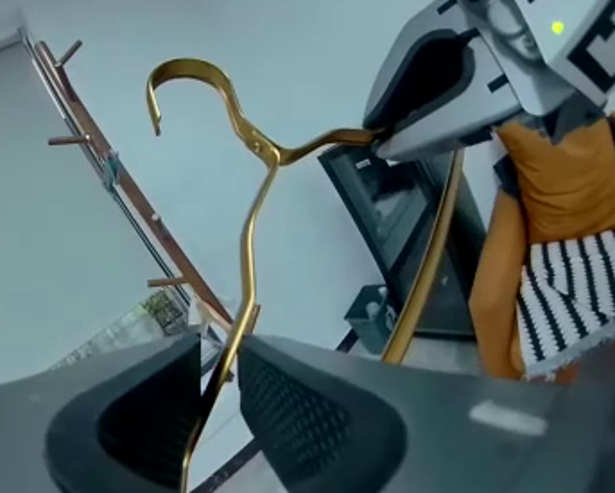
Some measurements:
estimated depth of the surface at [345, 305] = 1.63 m
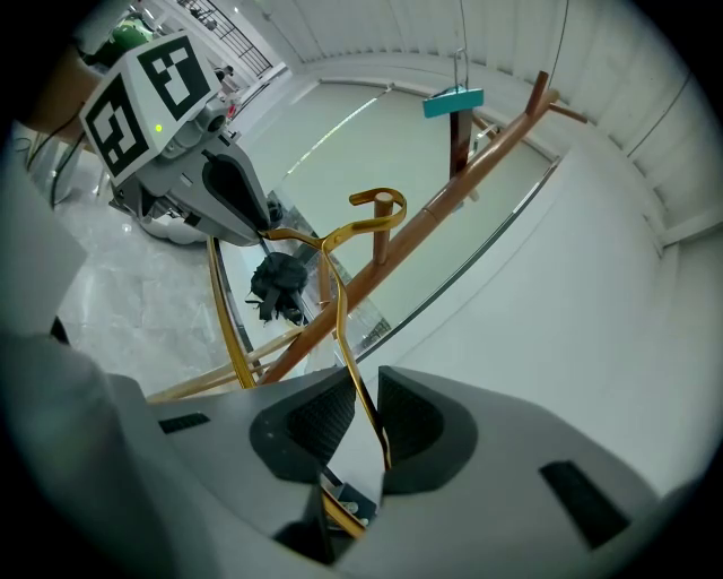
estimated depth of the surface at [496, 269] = 0.60 m
